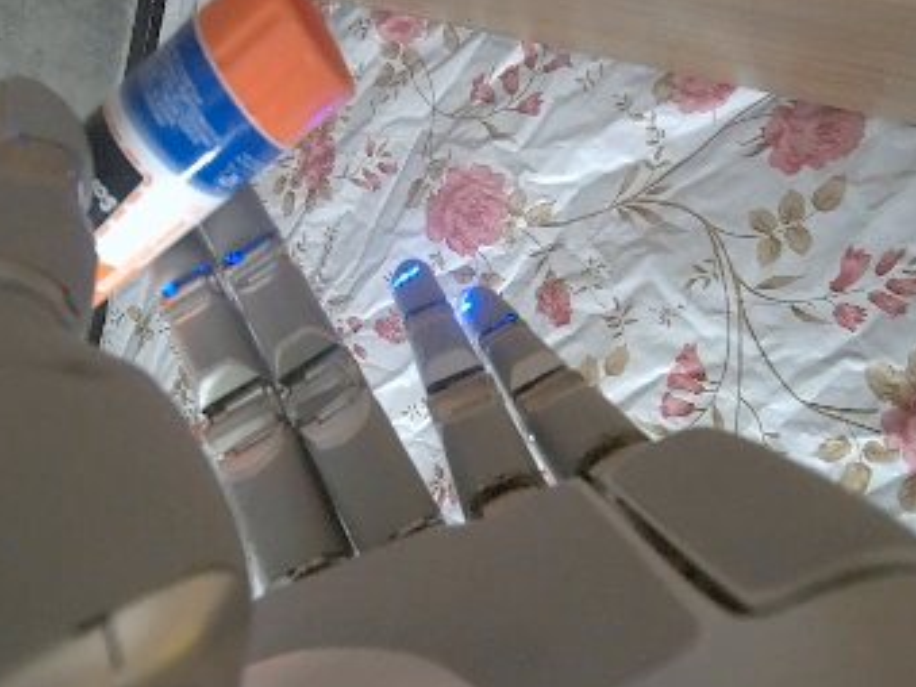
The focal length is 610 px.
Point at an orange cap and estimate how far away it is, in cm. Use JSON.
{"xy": [274, 50], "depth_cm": 10.1}
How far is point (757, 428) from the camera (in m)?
0.45
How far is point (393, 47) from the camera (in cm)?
59.9
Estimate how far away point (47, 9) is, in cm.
75.4
